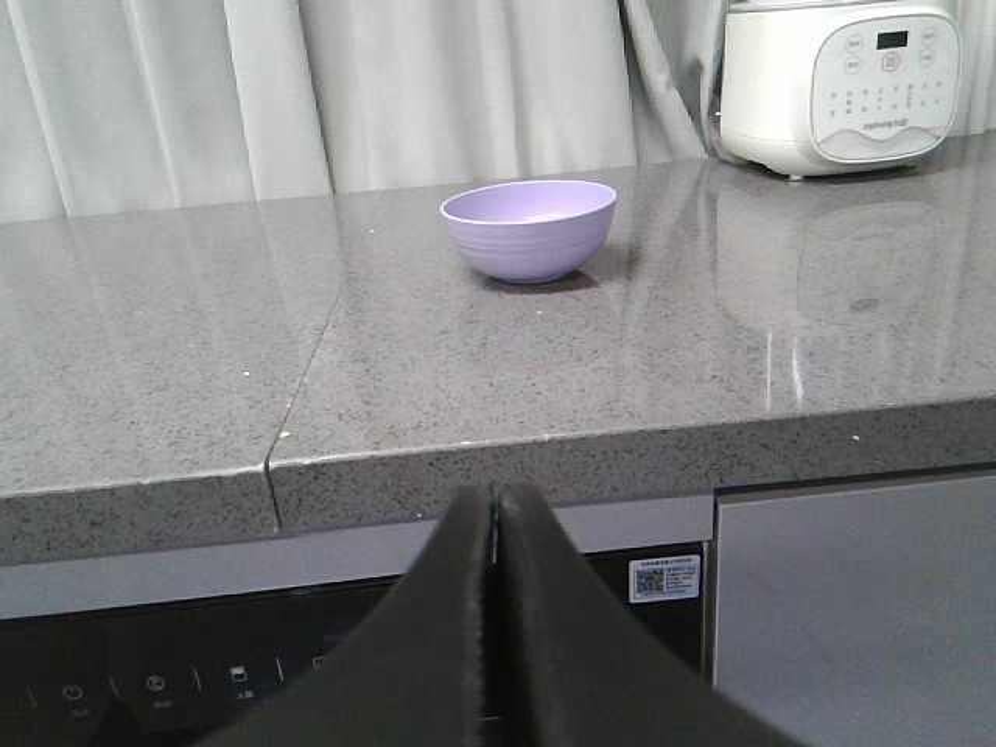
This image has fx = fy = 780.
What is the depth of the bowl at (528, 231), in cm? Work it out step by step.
True span ≈ 11.4 cm
Endpoints: (448, 231), (607, 231)
Span in pixels = 607 - 448 = 159 px
Distance = focal length × true span / span in pixels = 780 × 11.4 / 159 = 55.9 cm
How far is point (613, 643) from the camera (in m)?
0.08
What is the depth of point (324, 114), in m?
0.94
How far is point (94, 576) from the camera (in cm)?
40.8
